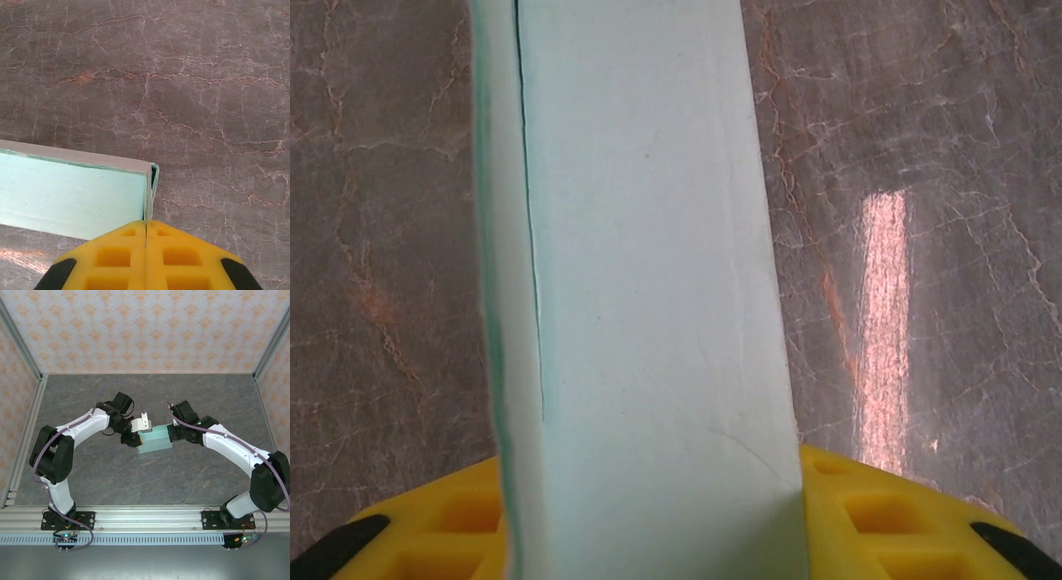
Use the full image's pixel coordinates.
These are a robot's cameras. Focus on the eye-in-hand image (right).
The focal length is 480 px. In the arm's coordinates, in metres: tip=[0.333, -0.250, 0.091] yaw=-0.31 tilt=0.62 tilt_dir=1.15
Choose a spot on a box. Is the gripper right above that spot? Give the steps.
Box: at (640, 278)
Going straight down, the gripper lands at: (676, 467)
Offset right in the image: about -0.007 m
Offset up in the image: about 0.031 m
Image right, in the arm's axes = (cos(yaw), sin(yaw)) = (cos(-0.31), sin(-0.31)) = (0.952, -0.305)
Image up, in the arm's axes = (-sin(yaw), cos(yaw)) = (0.305, 0.952)
Move = offset right * image right + offset up * image up = -0.007 * (0.952, -0.305) + 0.031 * (0.305, 0.952) = (0.003, 0.032) m
Target = tip + move = (0.333, -0.250) + (0.003, 0.032) = (0.336, -0.218) m
Length of the move = sqrt(0.003^2 + 0.032^2) = 0.032 m
Lined up (within 0.02 m)? 0.032 >= 0.02, so no
